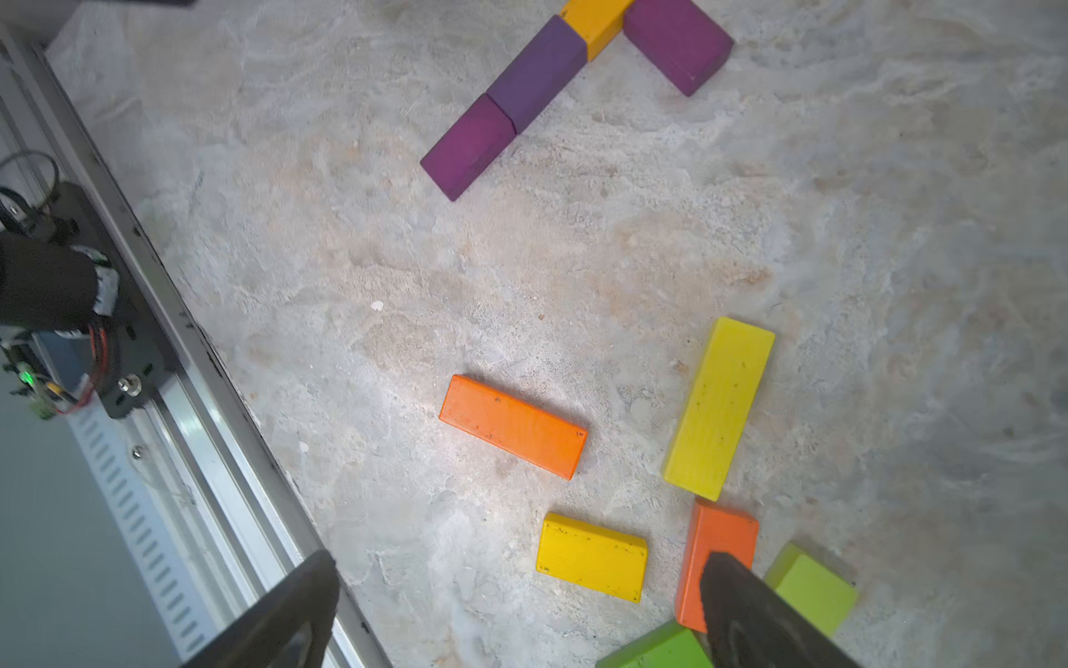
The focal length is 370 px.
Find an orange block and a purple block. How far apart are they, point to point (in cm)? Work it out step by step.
Orange block: pixel (498, 418), depth ≈ 23.0 cm
Purple block: pixel (550, 61), depth ≈ 23.8 cm
Difference in the image plane ≈ 21.3 cm
Depth difference = 23.8 − 23.0 = 0.8 cm
Straight-line distance = √(difference in the image plane² + depth difference²) = √(21.3² + 0.8²) = 21.3 cm
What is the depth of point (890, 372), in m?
0.201
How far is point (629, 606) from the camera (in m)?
0.222
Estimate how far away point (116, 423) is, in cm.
31.1
